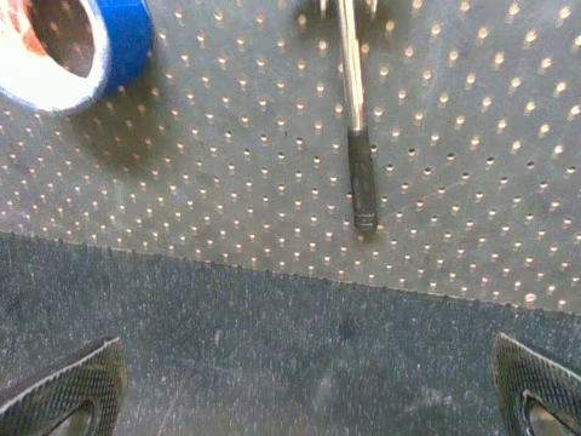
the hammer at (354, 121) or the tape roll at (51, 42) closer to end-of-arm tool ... The hammer.
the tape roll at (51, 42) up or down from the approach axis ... Up.
